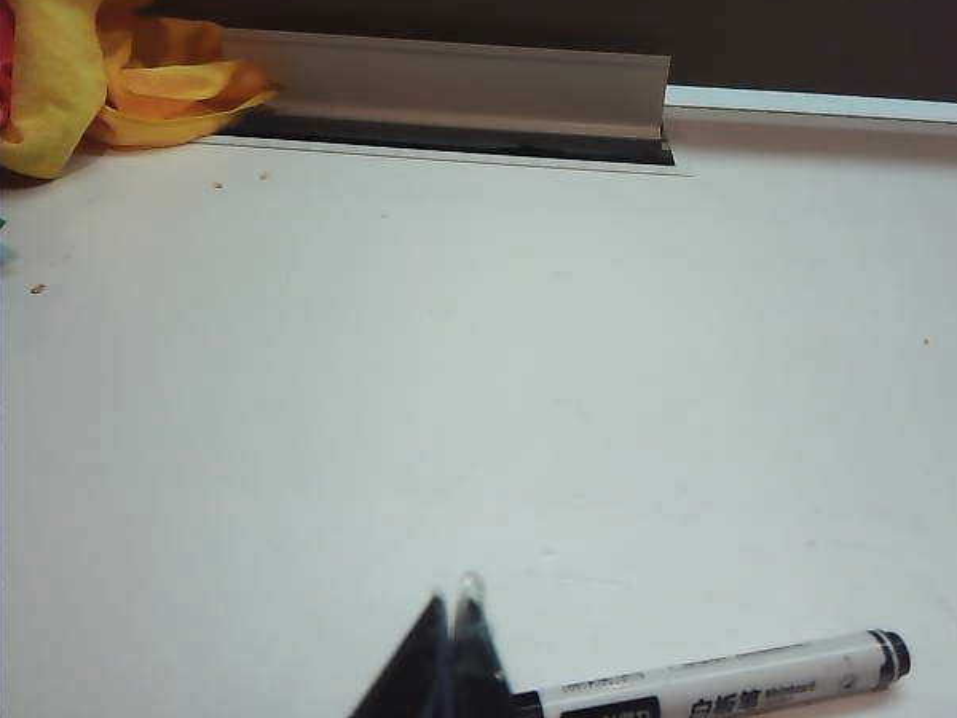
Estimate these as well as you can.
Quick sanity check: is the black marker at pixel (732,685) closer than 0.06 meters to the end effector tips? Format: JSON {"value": false}
